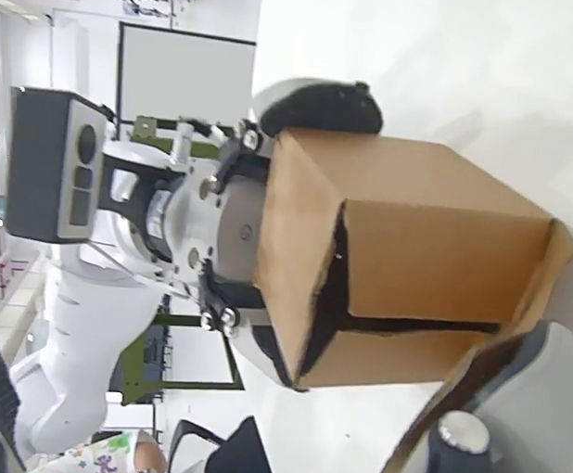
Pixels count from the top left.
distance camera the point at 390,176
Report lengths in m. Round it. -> about 0.16 metres
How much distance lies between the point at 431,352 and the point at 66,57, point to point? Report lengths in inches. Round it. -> about 294 inches
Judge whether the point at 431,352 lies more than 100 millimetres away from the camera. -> yes
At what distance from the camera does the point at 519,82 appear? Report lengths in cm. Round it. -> about 18 centimetres
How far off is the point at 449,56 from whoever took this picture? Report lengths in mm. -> about 226 millimetres
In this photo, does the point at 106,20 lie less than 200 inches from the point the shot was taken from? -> no
